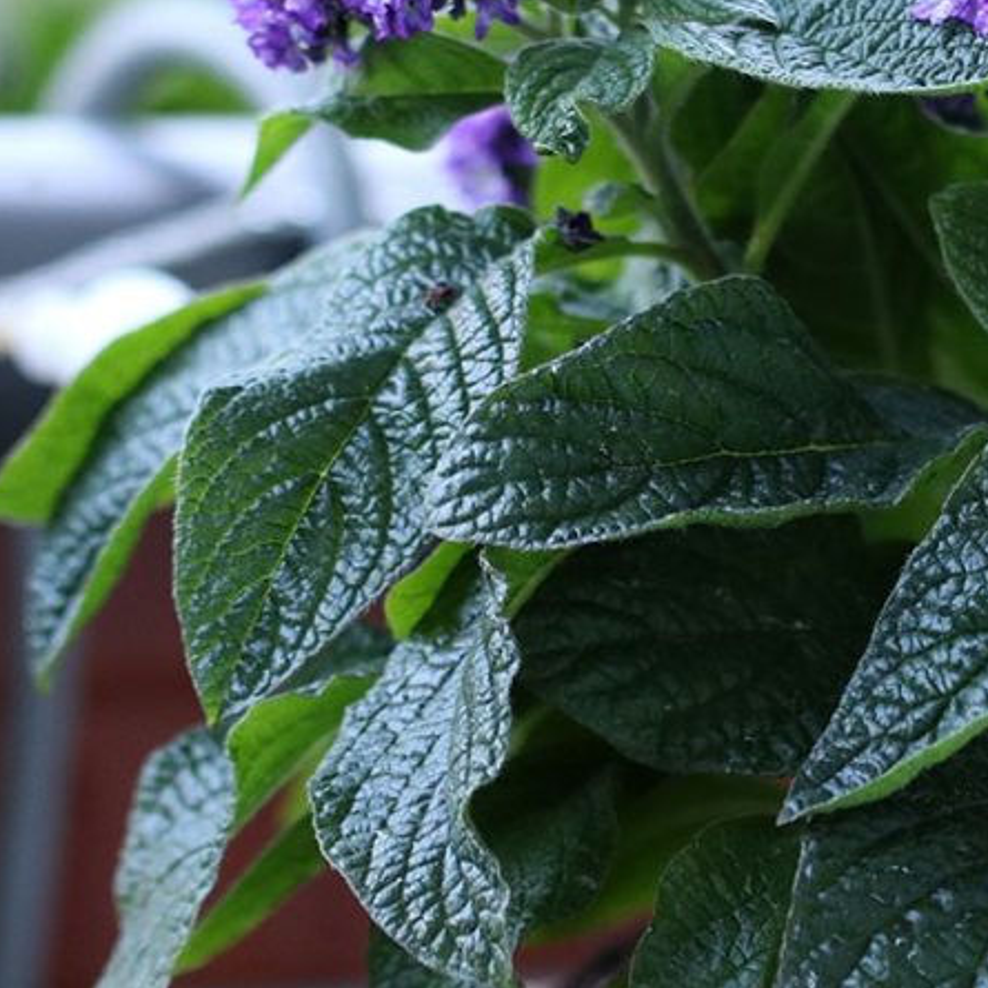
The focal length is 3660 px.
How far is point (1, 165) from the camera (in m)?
0.663
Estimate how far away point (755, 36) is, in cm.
42.6
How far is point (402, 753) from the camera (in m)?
0.410
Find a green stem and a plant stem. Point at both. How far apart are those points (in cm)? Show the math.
Green stem: pixel (798, 172), depth ≈ 45.3 cm
Plant stem: pixel (669, 187), depth ≈ 45.6 cm
Gap in the image plane ≈ 1.6 cm
Depth gap = 45.6 − 45.3 = 0.3 cm
Straight-line distance = √(gap in the image plane² + depth gap²) = √(1.6² + 0.3²) = 1.6 cm
